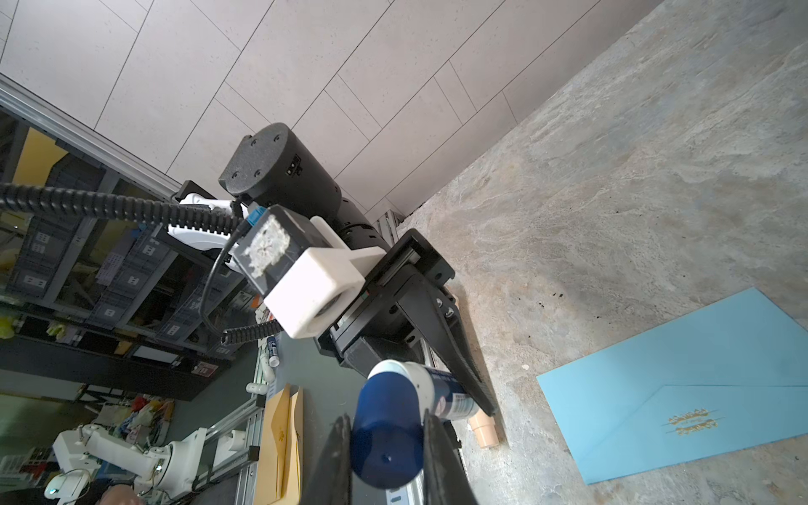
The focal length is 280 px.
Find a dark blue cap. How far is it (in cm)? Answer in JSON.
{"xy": [388, 430], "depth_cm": 8.2}
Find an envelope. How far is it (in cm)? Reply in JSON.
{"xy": [697, 390], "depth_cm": 27.3}
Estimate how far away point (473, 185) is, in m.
0.60
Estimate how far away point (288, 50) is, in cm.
51.1
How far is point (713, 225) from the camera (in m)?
0.32
